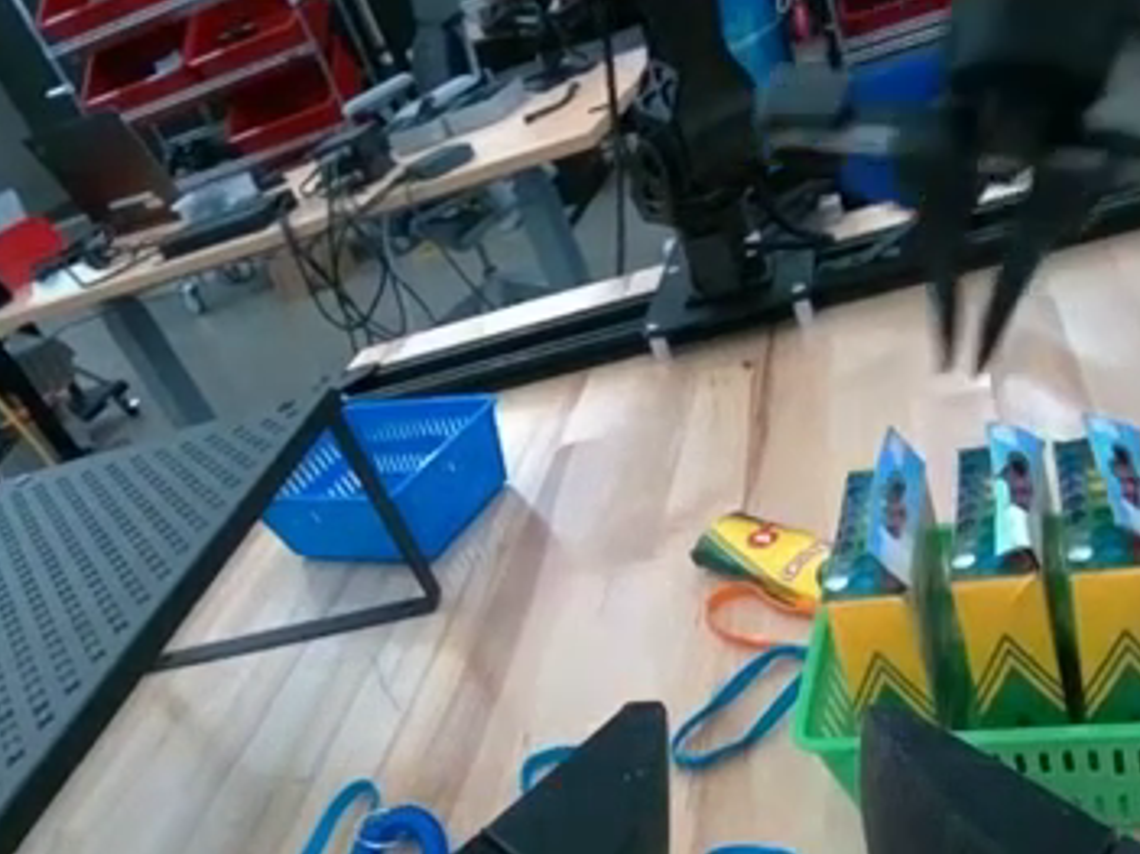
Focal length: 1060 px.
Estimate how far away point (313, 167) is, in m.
2.329
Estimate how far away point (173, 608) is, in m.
0.385
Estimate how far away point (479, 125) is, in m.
2.130
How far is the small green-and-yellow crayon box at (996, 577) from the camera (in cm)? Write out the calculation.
True size: about 2.5 cm
Edge pixels: (949, 582), (1040, 573)
Size in pixels = sqrt((1040 - 949)^2 + (582 - 573)^2) = 91 px
Distance from the camera = focal length * true size / size in pixels = 1060 * 2.5 / 91 = 29.1 cm
